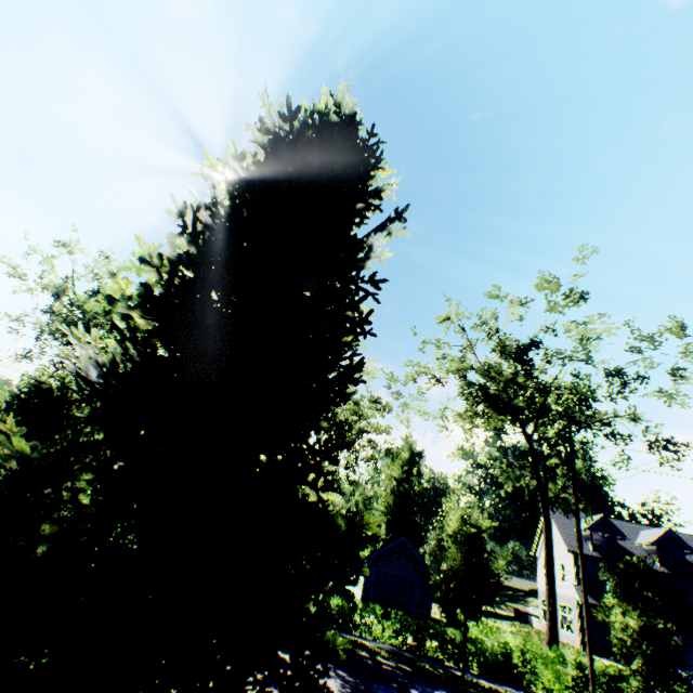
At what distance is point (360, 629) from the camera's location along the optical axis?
18812mm

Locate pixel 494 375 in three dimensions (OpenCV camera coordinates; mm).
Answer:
(10917, 2119, 25594)

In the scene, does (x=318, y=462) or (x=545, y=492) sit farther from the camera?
(x=545, y=492)

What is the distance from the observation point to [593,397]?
2188 cm

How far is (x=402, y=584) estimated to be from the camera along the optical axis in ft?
89.2

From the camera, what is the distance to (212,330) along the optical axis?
4965 mm

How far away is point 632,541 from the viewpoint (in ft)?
105

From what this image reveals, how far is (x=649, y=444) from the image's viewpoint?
1853cm

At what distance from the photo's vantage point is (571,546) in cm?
3094

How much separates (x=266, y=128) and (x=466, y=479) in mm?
83333

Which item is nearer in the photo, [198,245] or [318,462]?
[198,245]

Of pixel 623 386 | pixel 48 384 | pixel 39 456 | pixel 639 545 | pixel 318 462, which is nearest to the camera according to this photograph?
pixel 39 456

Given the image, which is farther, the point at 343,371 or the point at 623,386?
the point at 623,386

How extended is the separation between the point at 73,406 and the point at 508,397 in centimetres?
2405

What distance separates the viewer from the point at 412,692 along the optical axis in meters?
12.4

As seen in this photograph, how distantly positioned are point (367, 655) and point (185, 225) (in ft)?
59.9

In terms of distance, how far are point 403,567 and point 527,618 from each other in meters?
23.7

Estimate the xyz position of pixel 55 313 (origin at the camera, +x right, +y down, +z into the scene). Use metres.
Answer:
(-24.77, -2.81, 29.52)

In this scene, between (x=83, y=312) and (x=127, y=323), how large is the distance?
1254 inches

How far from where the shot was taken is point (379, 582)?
27.5 meters

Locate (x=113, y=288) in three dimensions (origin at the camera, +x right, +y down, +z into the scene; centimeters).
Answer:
(-392, -97, 583)

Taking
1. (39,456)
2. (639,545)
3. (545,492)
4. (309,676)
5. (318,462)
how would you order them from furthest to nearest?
1. (639,545)
2. (545,492)
3. (318,462)
4. (309,676)
5. (39,456)

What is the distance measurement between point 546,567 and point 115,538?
2616 centimetres
